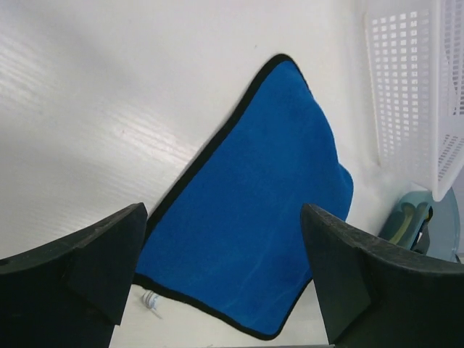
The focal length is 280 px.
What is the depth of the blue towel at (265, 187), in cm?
31.6
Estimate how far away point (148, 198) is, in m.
0.236
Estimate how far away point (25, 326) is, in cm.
6.6
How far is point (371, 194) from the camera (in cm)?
50.2
